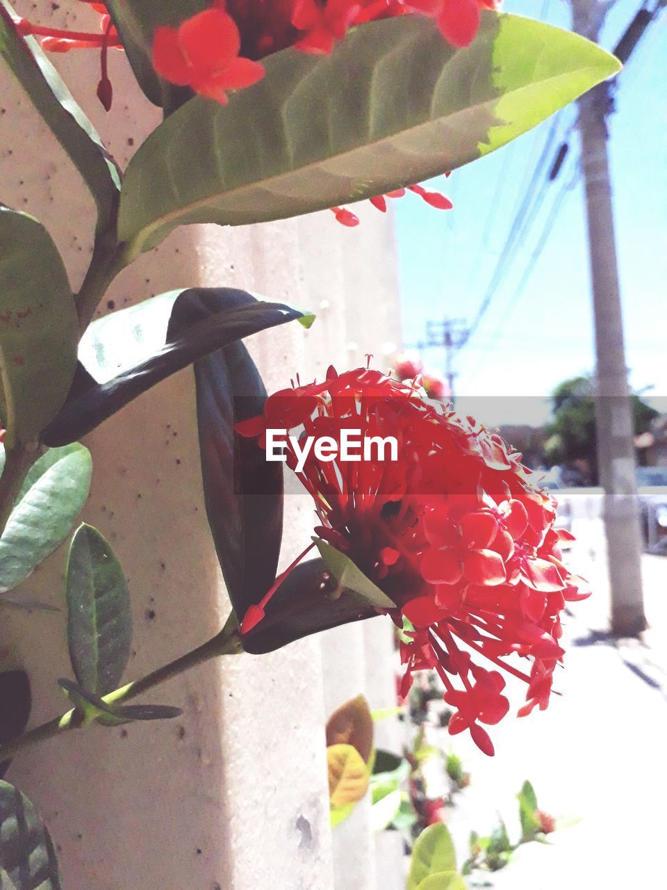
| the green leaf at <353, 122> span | 11 centimetres |
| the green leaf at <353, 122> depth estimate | 17 centimetres |
